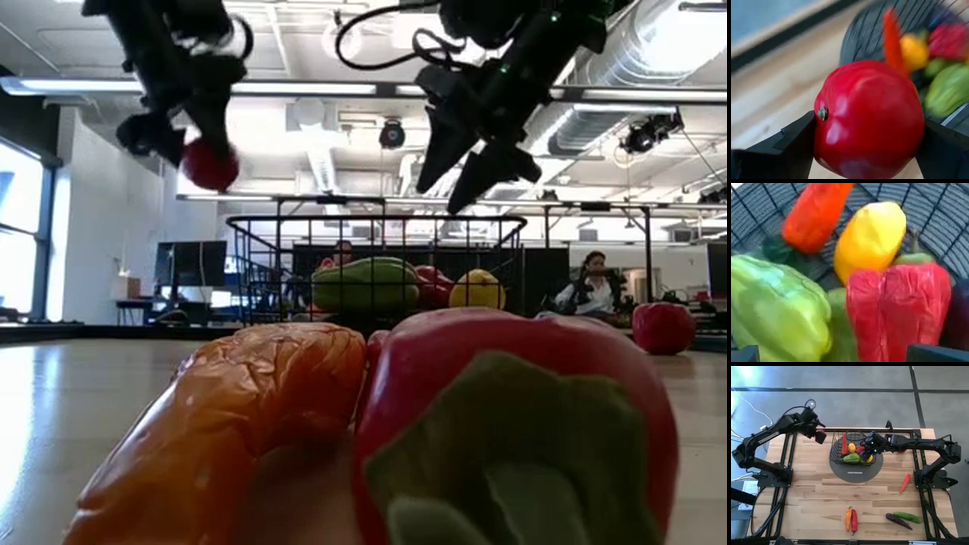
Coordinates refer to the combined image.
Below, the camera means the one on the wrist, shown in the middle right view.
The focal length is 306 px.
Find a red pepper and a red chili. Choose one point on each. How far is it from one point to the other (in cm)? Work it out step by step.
Red pepper: pixel (895, 318), depth ≈ 18.3 cm
Red chili: pixel (829, 186), depth ≈ 23.5 cm
Gap across the image ≈ 10.6 cm
Depth gap = 23.5 - 18.3 = 5.2 cm
Total distance = sqrt(gap across the image^2 + depth gap^2) = sqrt(10.6^2 + 5.2^2) = 11.8 cm
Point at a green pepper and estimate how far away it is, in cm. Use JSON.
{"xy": [770, 313], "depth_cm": 18.9}
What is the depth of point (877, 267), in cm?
23.4
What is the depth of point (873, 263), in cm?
23.3
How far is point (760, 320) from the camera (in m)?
0.190
